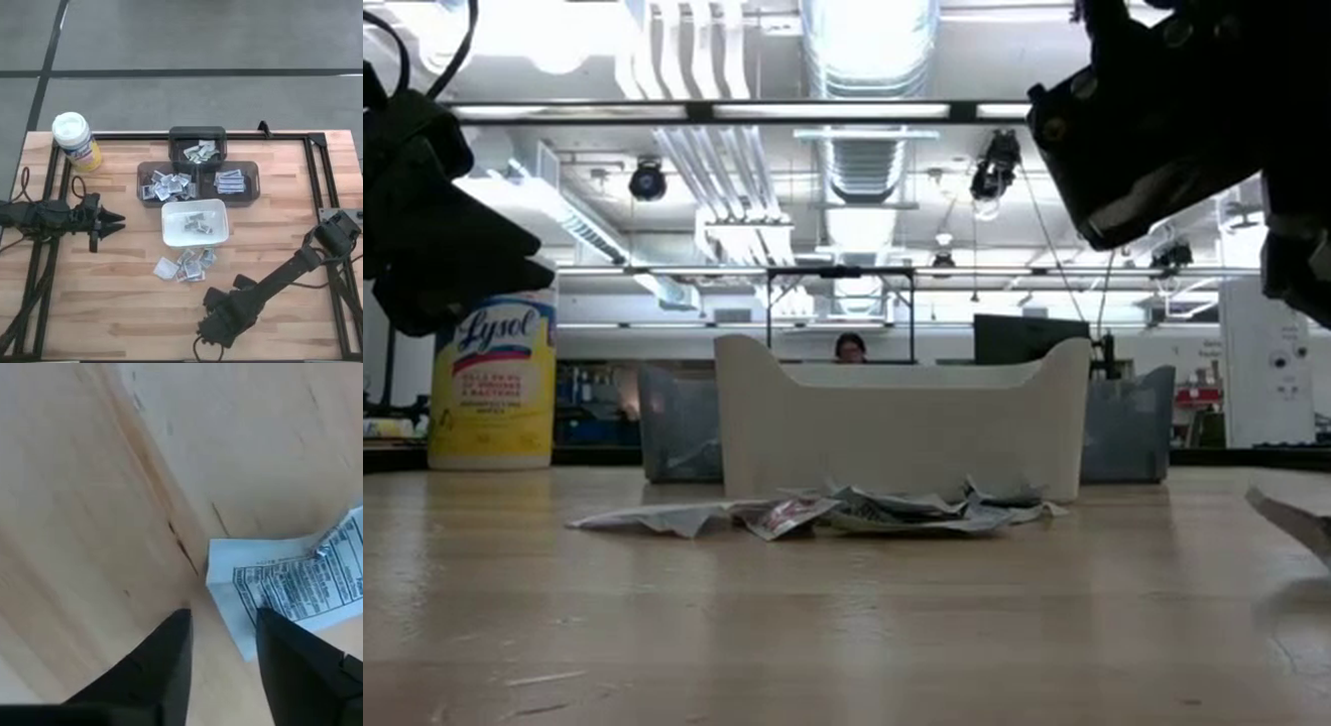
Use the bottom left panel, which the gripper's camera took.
[INFO] the stray packet at 306,579 L-R distance from jaws: 0.018 m right.
[INFO] the stray packet at 306,579 vertical offset from gripper line, end-effector frame: 0.019 m up.
